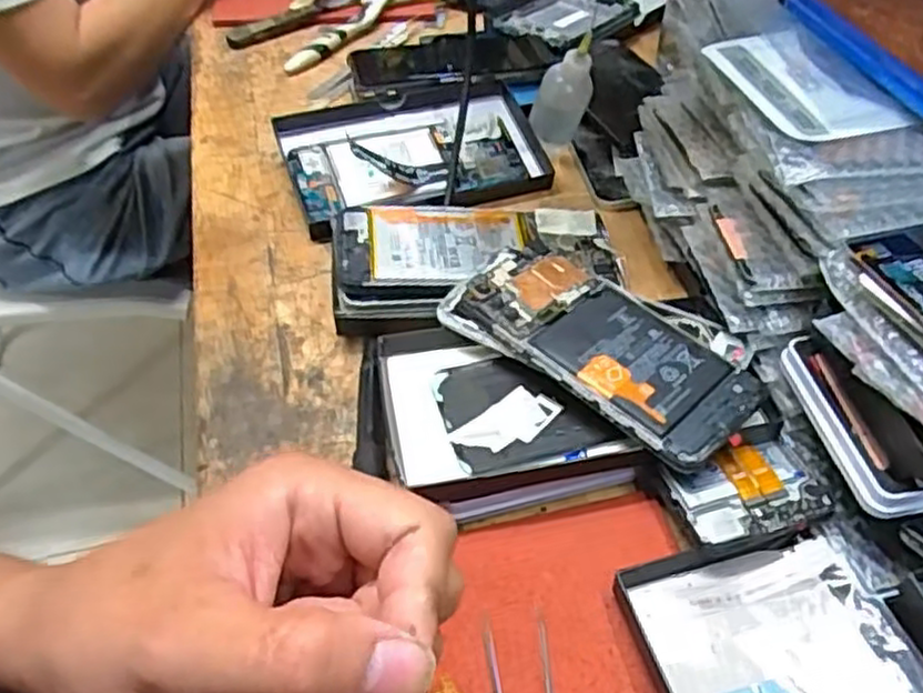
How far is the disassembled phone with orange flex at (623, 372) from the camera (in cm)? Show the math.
Edges: (475, 275), (735, 433)
True size ≈ 15.9 cm
Size in pixels = sqrt((735 - 475)^2 + (433 - 275)^2) = 304 px
Focal length ≈ 790 px
Distance from the camera = focal length * true size / size in pixels = 790 * 15.9 / 304 = 41.3 cm
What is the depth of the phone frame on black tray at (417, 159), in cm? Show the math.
Edges: (291, 182), (529, 126)
True size ≈ 17.7 cm
Size in pixels = sqrt((529 - 291)^2 + (182 - 126)^2) = 244 px
Distance from the camera = focal length * true size / size in pixels = 790 * 17.7 / 244 = 57.3 cm
